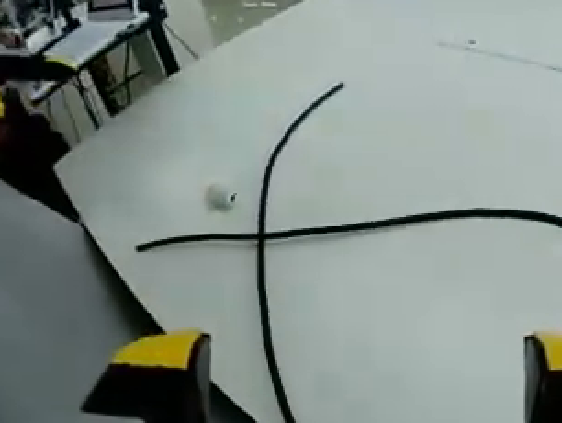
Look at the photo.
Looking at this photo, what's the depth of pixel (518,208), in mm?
302 millimetres
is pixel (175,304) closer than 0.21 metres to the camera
No
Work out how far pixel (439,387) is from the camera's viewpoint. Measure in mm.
231 millimetres
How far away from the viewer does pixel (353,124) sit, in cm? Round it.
46 centimetres
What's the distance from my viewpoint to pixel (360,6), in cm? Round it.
77 centimetres
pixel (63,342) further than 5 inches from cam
Yes
